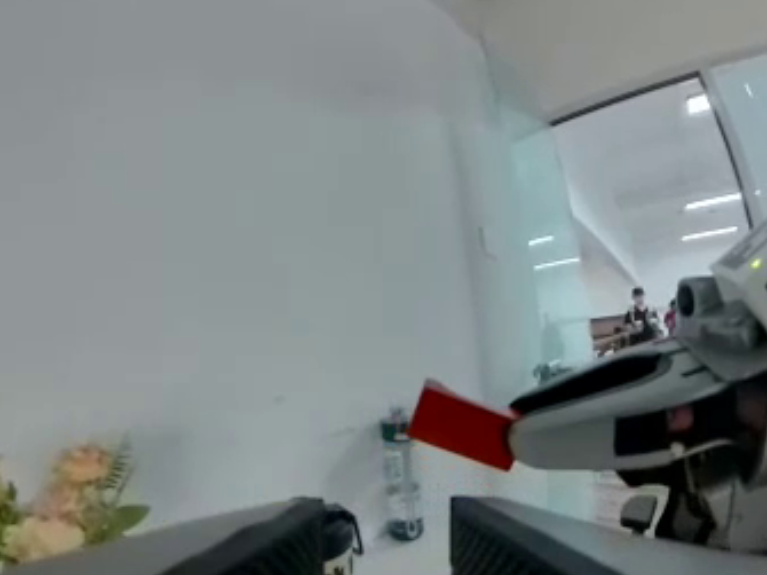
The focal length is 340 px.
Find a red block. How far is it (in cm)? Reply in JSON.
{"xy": [456, 424], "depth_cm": 17.5}
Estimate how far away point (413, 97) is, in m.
0.867
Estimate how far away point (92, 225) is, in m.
0.351
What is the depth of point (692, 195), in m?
3.108
